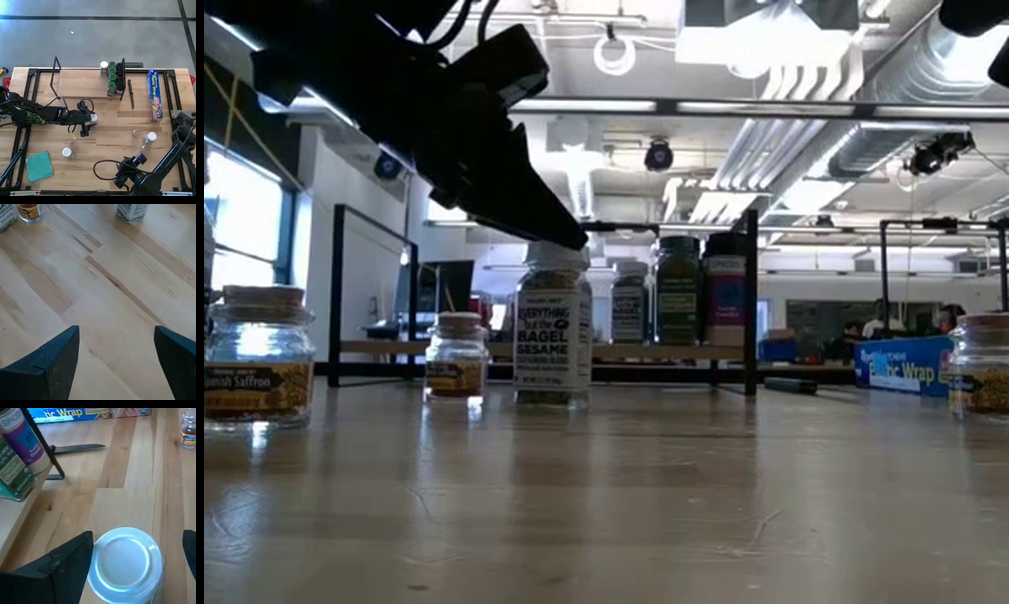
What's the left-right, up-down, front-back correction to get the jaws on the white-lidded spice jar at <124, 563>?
Left 0.3 inches, down 0.3 inches, back 0.6 inches
